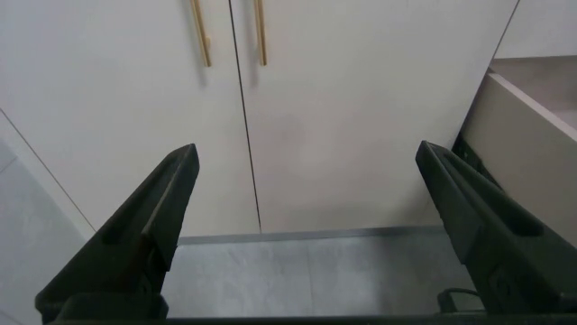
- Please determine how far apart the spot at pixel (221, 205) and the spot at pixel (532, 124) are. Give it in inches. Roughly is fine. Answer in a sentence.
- The distance from the spot at pixel (221, 205) to the spot at pixel (532, 124) is 23 inches.
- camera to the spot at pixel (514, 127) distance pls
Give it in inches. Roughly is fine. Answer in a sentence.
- From the viewpoint of this photo, the spot at pixel (514, 127) is 18 inches away.
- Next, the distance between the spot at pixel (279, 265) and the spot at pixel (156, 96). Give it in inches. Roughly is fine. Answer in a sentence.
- The Euclidean distance from the spot at pixel (279, 265) to the spot at pixel (156, 96) measures 20 inches.
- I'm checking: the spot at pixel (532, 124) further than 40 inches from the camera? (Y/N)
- N
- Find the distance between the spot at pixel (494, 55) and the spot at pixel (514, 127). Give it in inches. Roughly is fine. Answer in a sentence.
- Measured point to point, the spot at pixel (494, 55) and the spot at pixel (514, 127) are 5 inches apart.
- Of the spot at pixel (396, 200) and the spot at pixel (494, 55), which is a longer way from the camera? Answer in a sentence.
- Of the two, the spot at pixel (396, 200) and the spot at pixel (494, 55), the farther is the spot at pixel (396, 200).
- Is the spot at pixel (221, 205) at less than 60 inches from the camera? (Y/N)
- Y
